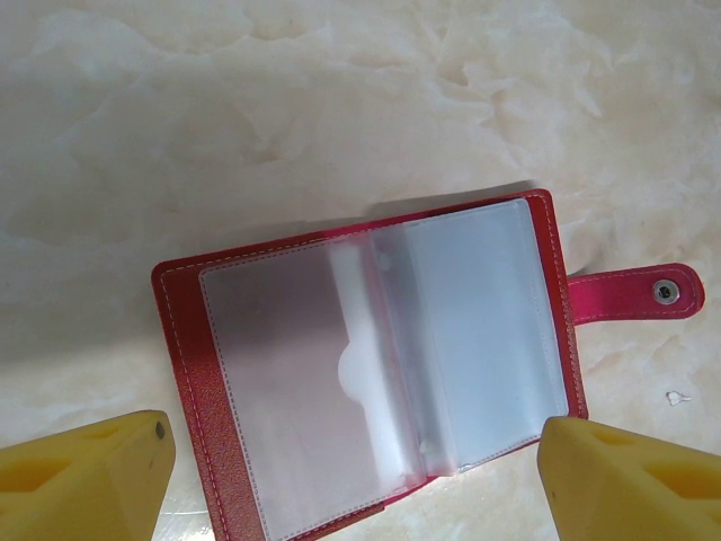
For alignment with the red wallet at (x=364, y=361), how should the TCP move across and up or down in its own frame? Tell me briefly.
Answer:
It's 3 mm to the right and 26 mm down.
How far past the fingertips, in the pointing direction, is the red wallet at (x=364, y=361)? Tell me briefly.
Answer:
I'd say 60 mm.
